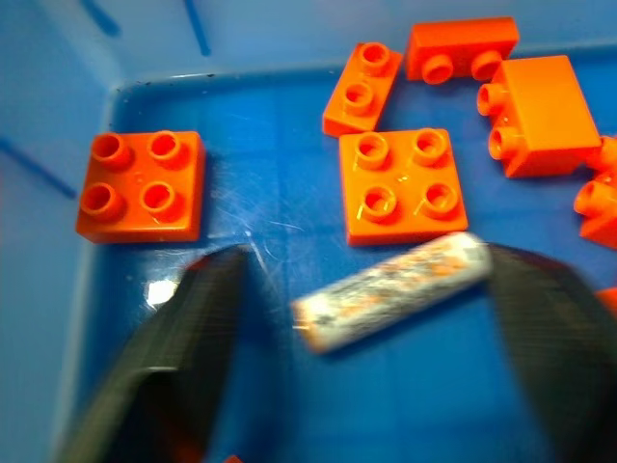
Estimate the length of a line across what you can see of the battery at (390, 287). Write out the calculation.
Actual size ~ 1.5 cm
Edges: (380, 263), (404, 317)
Apparent size = sqrt((404 - 380)**2 + (317 - 263)**2) = 59 px
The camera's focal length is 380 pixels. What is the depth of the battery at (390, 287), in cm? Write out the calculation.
Depth = focal length * actual size / apparent size = 380 * 1.5 / 59 = 9.7 cm
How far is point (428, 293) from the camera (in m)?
0.095
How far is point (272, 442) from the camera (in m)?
0.091
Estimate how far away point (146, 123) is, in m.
0.127
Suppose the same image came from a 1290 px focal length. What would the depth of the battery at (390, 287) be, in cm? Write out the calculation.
Depth = focal length * actual size / apparent size = 1290 * 1.5 / 59 = 32.8 cm
